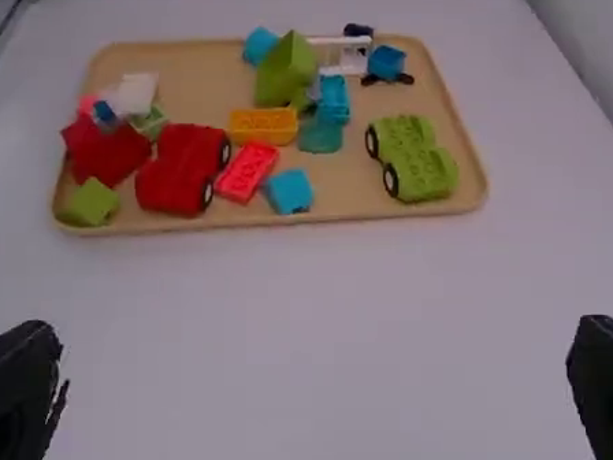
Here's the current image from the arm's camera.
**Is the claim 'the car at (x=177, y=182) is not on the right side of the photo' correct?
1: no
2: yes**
2

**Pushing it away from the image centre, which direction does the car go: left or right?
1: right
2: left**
2

